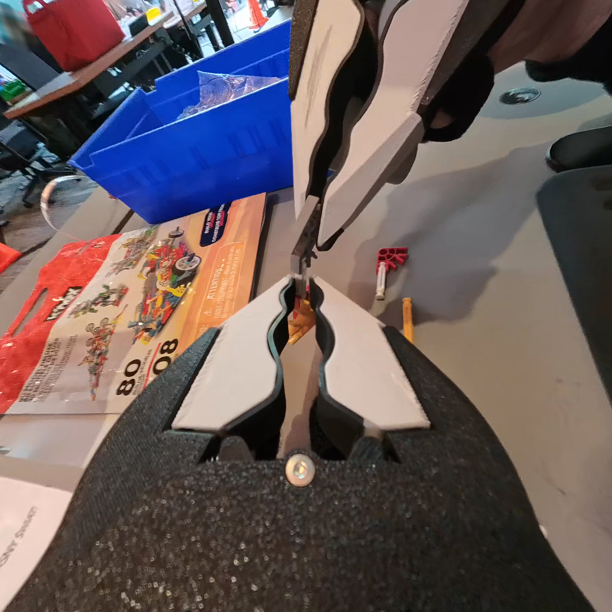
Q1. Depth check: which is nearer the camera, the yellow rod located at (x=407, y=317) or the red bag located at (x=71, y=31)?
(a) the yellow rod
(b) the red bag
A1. (a)

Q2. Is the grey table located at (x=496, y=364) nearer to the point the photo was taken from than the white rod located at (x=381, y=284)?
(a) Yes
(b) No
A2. (a)

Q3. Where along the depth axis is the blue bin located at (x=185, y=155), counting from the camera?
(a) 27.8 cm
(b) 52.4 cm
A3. (a)

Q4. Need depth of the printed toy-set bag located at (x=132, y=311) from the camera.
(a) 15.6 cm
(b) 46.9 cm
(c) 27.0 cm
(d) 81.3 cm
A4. (c)

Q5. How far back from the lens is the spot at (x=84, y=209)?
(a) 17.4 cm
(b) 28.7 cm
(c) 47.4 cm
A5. (c)

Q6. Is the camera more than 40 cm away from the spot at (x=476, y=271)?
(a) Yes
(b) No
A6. (b)

